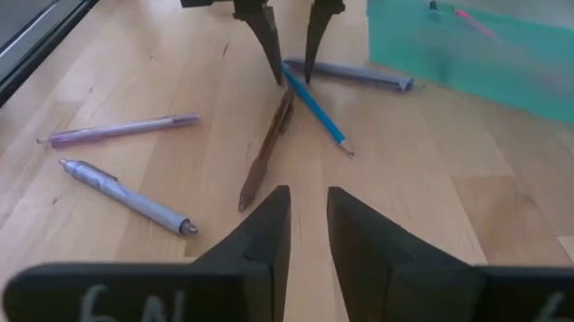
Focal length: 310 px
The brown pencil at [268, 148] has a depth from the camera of 25.5 cm.
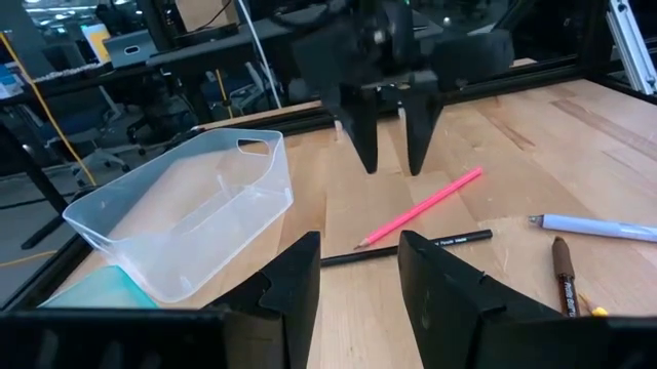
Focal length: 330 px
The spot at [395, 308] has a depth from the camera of 24.3 cm.
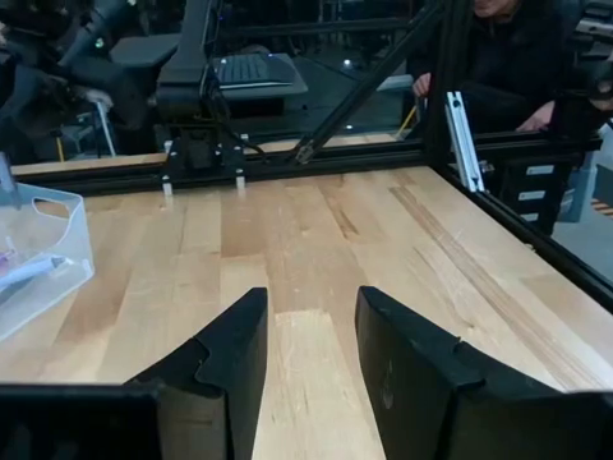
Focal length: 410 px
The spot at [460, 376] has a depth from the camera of 6.3 cm.
